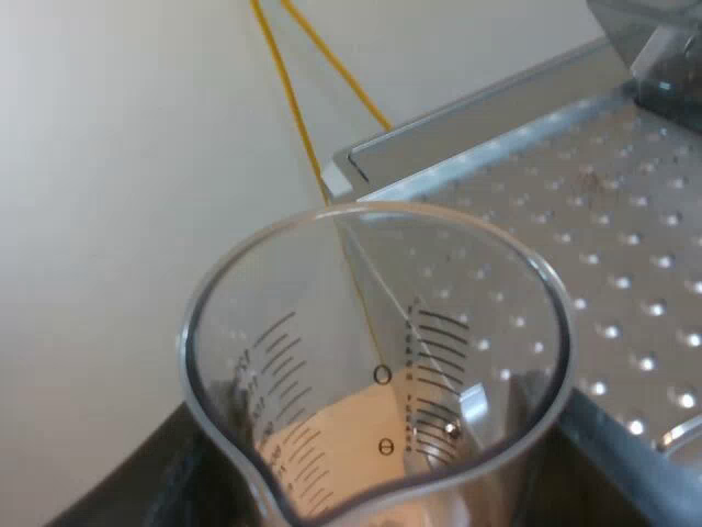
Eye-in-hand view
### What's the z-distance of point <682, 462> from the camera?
18 centimeters from the camera.

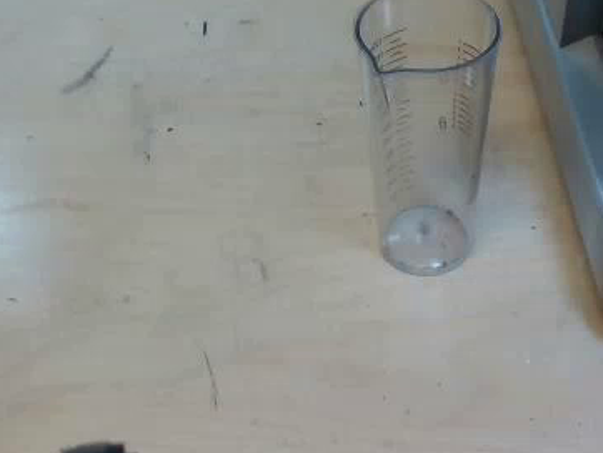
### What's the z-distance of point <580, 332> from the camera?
40 centimeters from the camera.

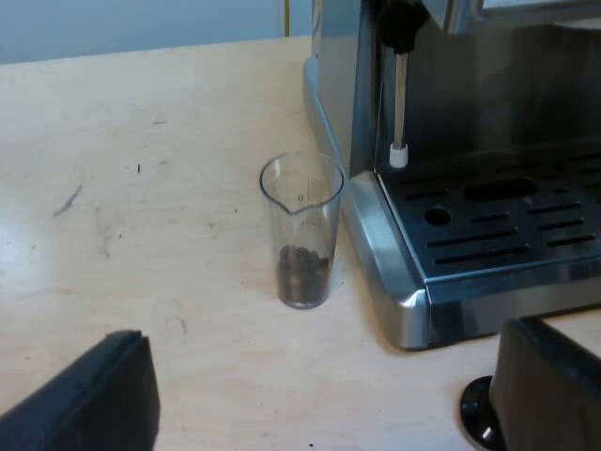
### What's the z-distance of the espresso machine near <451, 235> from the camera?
39 centimeters from the camera.

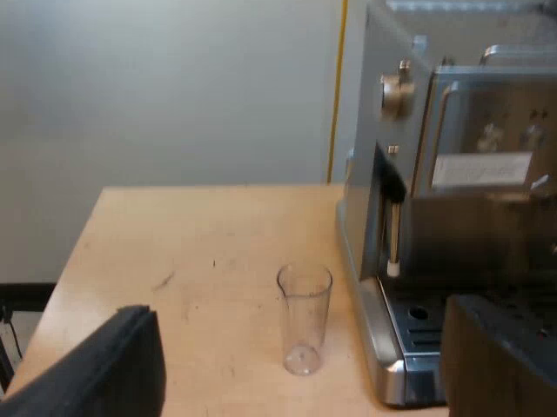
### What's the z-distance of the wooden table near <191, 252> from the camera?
70 centimeters from the camera.

